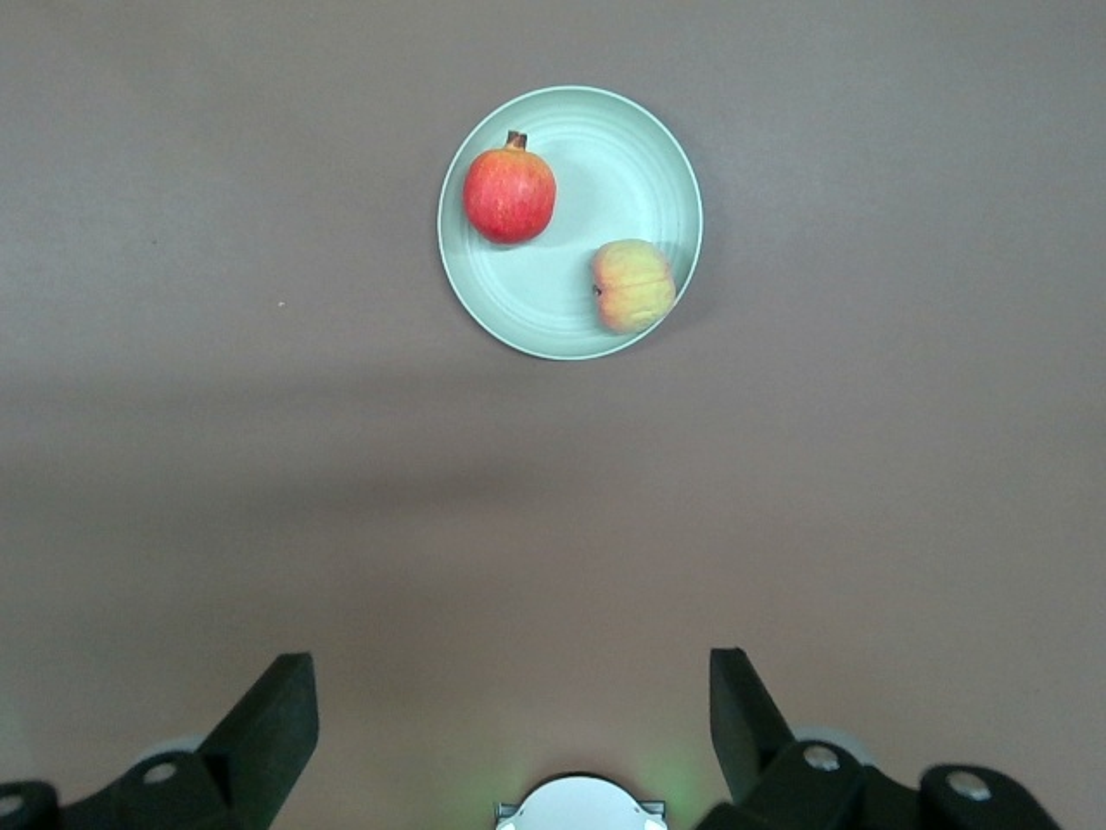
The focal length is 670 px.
Query: Before I do anything, I need to know how wide the red-and-yellow fruit at (631,272) is. In m, please. Digits only.
Result: 0.06
Query: Quick check: width of the red fruit at (508,194)? In m, please. Digits only.
Result: 0.07
